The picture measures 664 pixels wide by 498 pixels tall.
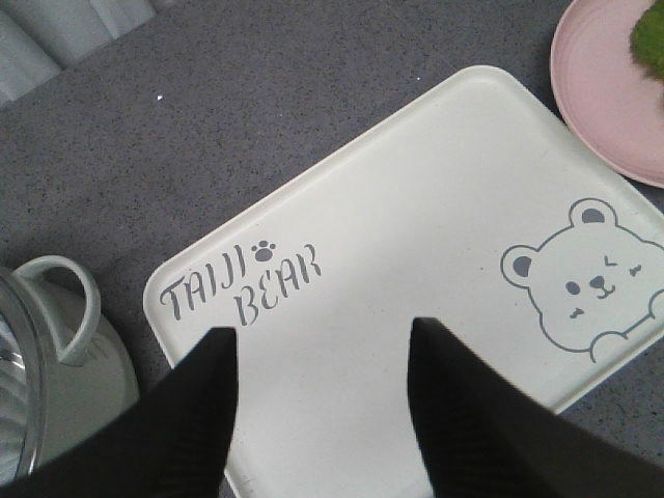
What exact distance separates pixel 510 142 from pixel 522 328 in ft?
0.526

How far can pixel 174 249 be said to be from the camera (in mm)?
459

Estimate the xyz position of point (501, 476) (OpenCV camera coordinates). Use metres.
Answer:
(0.024, 0.033, 0.068)

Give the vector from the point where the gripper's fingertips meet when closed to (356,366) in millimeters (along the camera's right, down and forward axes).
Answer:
(27, 78, 273)

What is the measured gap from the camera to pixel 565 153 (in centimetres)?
43.2

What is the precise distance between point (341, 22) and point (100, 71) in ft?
0.873

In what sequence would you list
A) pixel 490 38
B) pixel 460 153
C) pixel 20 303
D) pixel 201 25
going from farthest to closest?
pixel 201 25
pixel 490 38
pixel 460 153
pixel 20 303

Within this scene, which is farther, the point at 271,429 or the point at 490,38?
the point at 490,38

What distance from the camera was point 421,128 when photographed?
0.462 meters

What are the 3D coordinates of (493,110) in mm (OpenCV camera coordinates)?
(154, -103, 457)

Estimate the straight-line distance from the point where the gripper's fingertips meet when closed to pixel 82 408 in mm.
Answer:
255

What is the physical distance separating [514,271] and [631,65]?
0.221m

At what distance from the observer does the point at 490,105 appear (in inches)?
18.09

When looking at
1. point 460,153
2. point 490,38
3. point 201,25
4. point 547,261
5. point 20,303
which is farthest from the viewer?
point 201,25

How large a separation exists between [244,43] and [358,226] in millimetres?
249

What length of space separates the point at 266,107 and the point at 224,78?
2.44 inches

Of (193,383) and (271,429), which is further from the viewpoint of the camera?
(271,429)

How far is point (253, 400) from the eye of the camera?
394 millimetres

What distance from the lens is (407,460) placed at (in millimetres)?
363

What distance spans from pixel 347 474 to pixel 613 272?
24.9cm

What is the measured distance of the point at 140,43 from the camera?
0.568m

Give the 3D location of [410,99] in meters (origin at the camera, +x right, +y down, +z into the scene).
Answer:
(0.085, -0.120, 0.483)

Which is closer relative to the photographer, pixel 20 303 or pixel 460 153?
pixel 20 303

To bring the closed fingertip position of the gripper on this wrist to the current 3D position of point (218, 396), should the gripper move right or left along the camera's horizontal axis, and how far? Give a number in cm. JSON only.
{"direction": "left", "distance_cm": 2.0}

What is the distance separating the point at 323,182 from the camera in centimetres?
45.6

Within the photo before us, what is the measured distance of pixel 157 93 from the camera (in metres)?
0.535

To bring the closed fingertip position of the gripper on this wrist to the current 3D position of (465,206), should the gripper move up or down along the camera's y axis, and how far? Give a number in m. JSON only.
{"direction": "up", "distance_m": 0.046}
